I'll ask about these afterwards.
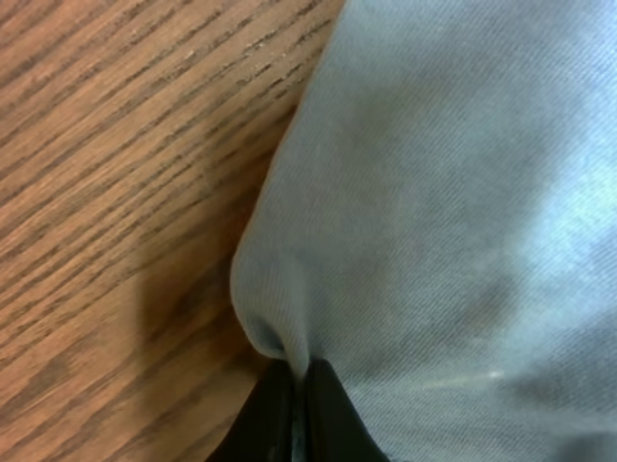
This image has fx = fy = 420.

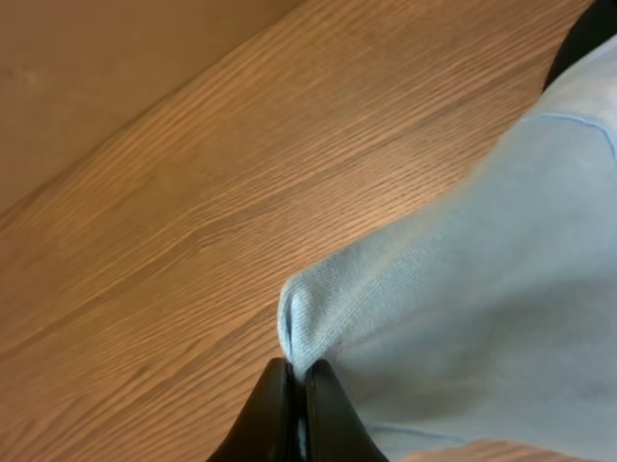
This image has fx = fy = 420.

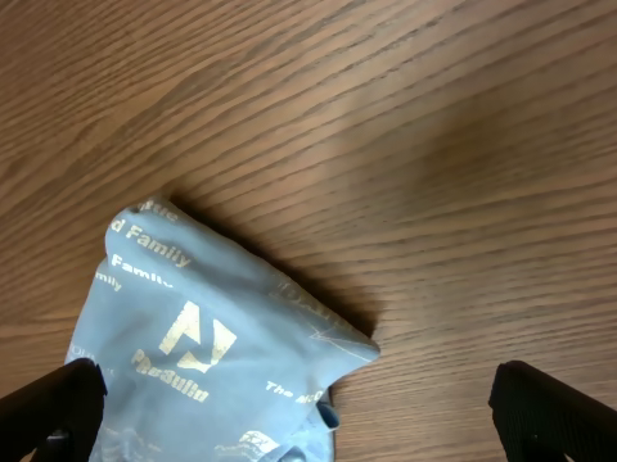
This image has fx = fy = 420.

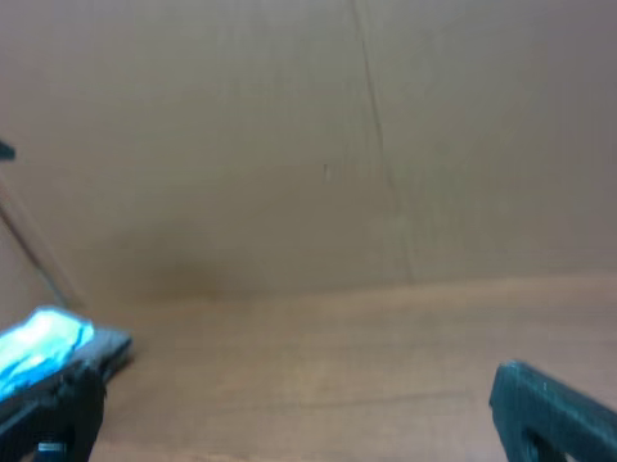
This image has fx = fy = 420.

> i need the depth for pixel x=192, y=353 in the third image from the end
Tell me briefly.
Estimated at 42.2cm.
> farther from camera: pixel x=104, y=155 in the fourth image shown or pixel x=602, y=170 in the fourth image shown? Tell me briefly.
pixel x=104, y=155 in the fourth image shown
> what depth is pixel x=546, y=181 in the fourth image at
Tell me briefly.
It's about 61.6cm away.
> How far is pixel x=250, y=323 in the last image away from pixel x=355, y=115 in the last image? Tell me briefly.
I get 41.7cm.
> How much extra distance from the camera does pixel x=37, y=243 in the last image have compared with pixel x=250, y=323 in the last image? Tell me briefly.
That's about 21.6cm.
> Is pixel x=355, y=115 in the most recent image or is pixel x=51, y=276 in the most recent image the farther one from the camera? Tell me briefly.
Pixel x=51, y=276 in the most recent image is the farther one.
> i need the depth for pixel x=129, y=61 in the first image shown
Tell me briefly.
About 8.2cm from the camera.
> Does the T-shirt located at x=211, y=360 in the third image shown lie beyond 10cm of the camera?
Yep.
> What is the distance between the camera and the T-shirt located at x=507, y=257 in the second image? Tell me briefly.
About 17.8cm from the camera.
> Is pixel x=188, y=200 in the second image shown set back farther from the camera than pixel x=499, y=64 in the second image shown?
Yep.
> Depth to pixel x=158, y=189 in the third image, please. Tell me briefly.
Close to 27.3cm.
